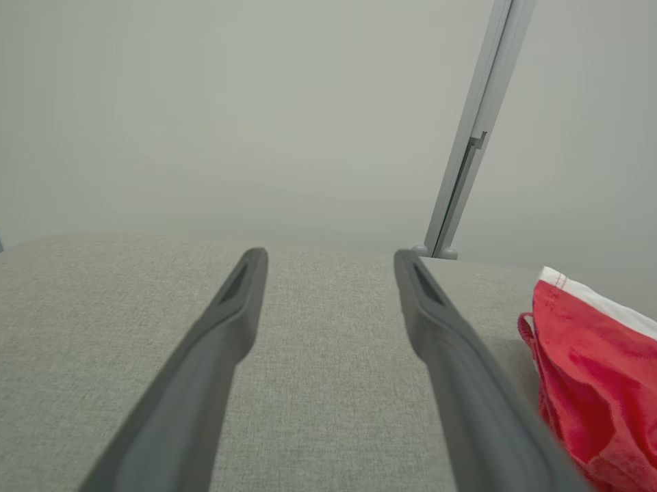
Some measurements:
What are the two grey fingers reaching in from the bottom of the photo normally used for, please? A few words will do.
Gripping and holding objects
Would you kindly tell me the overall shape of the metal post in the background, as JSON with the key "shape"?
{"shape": "long and straight"}
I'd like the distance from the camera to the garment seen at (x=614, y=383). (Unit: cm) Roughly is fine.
22
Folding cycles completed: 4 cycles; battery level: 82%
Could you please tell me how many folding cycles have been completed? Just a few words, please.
4 cycles
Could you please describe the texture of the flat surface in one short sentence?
It has a fine, speckled, woven-looking texture.
